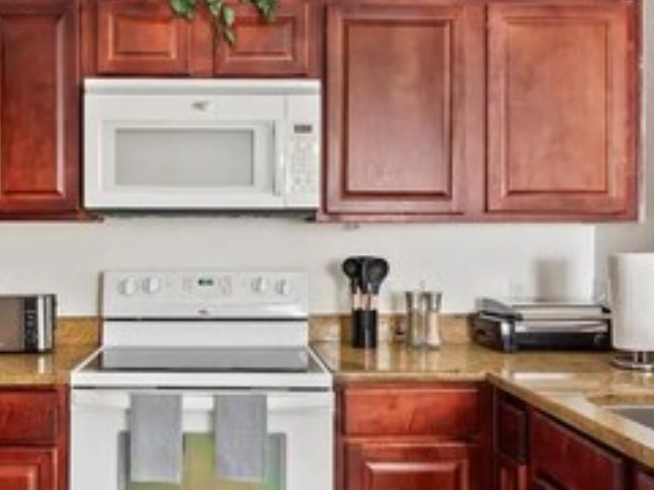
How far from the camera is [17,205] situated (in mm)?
2577

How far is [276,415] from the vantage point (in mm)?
2328

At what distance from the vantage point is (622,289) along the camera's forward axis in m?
2.59

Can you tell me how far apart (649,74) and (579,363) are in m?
0.97

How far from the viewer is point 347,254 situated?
3071mm

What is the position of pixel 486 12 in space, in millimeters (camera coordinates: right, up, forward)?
(504, 766, 2803)

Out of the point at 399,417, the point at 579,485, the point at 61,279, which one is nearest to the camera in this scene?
the point at 579,485

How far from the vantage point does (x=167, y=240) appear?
9.70ft

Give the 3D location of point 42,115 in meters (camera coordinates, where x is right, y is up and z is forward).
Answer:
(-0.94, 0.42, 2.57)

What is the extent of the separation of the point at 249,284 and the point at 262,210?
32 cm

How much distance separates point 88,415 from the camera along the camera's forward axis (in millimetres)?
2258

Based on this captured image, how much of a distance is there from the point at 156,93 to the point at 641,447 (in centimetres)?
169

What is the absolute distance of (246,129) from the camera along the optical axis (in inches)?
104

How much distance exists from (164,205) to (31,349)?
697mm

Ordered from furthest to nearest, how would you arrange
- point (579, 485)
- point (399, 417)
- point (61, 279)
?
point (61, 279), point (399, 417), point (579, 485)

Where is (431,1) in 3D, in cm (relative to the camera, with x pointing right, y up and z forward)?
(33, 80, 278)

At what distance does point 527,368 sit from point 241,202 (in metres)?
1.01

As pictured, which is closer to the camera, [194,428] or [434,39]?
[194,428]

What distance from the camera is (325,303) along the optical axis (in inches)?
120

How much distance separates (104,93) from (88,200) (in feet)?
1.13

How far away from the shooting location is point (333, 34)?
2.72 meters

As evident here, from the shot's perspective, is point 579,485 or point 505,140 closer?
point 579,485

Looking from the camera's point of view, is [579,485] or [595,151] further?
[595,151]
